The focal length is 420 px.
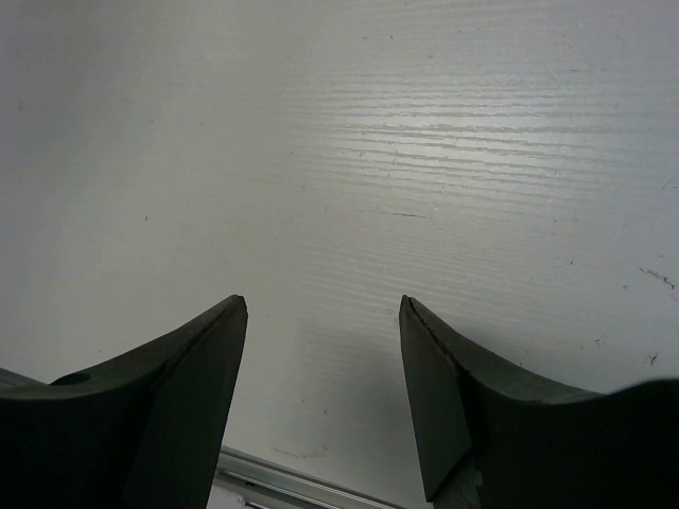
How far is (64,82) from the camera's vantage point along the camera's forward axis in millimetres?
291

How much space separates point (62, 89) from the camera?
29.2cm

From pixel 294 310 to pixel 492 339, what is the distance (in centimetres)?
10.7

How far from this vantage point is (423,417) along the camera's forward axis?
0.362 ft

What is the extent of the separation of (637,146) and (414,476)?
191mm

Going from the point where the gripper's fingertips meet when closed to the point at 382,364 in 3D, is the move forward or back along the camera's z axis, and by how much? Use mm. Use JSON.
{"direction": "forward", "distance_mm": 72}

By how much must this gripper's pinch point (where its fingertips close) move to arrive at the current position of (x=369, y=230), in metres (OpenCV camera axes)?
(0.022, -0.033, 0.072)

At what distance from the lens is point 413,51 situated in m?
0.210

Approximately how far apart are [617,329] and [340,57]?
192 millimetres

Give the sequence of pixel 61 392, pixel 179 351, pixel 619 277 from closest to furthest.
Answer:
1. pixel 61 392
2. pixel 179 351
3. pixel 619 277

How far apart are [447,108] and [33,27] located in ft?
1.004

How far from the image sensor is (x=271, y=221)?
0.240 metres

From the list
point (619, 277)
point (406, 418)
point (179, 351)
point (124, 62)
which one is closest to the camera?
point (179, 351)

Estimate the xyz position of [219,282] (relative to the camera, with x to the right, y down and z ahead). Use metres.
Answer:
(-0.074, 0.013, 0.254)

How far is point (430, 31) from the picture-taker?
20.7cm

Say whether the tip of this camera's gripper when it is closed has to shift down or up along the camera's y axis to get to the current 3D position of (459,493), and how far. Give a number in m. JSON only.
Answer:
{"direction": "down", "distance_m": 0.029}

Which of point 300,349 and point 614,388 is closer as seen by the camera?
point 614,388

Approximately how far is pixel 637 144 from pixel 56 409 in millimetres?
221

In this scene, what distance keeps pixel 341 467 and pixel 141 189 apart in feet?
0.697

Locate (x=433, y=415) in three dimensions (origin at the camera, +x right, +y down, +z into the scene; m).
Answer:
(0.022, 0.037, 0.099)

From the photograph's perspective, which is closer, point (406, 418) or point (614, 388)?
point (614, 388)

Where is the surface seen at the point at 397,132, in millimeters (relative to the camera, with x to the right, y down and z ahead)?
(30, -67, 215)

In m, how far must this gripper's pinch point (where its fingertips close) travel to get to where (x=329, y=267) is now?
0.081

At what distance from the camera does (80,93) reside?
11.28 inches

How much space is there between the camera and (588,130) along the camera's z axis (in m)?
0.186

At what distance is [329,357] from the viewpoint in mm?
232

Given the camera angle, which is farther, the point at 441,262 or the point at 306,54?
the point at 306,54
